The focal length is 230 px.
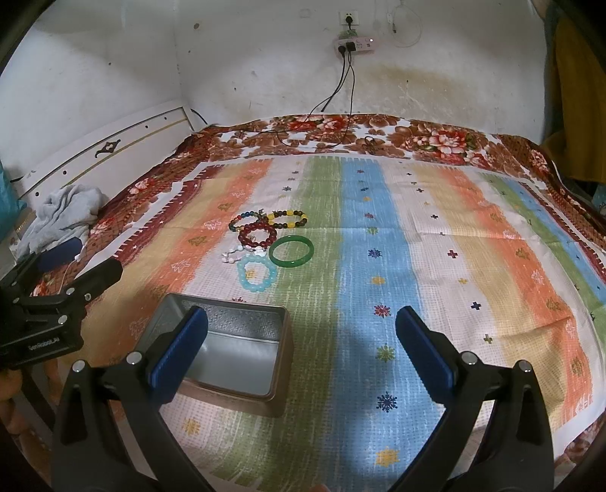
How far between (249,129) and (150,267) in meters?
0.908

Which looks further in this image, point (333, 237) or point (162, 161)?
point (162, 161)

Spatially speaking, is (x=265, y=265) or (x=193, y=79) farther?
(x=193, y=79)

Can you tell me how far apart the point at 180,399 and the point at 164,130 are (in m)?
1.228

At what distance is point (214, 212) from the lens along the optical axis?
0.507m

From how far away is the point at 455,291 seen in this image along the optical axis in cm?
28.1

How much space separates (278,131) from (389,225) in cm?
78.1

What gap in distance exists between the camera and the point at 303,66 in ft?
2.930

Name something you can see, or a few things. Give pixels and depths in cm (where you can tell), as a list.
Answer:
- striped woven cloth (379, 242): 38.5 cm
- open rectangular metal tin (227, 352): 23.8 cm
- smooth green jade-like bangle (292, 251)
- small white beaded bracelet (236, 254)
- crumpled grey cloth (64, 212)
- multicoloured dark beaded bracelet (242, 221)

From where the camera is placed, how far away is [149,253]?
40.2cm

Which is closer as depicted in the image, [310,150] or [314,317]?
[314,317]

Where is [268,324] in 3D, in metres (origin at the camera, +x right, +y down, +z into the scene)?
(-0.036, 0.084, 0.233)

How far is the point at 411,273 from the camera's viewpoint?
321 millimetres

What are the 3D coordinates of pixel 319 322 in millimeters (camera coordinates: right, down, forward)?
(20, 95, 273)

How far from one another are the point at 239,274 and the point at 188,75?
1.351m

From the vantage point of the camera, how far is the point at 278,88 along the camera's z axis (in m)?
0.992

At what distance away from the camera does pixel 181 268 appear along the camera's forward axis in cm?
35.9

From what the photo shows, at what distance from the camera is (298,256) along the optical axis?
373 mm
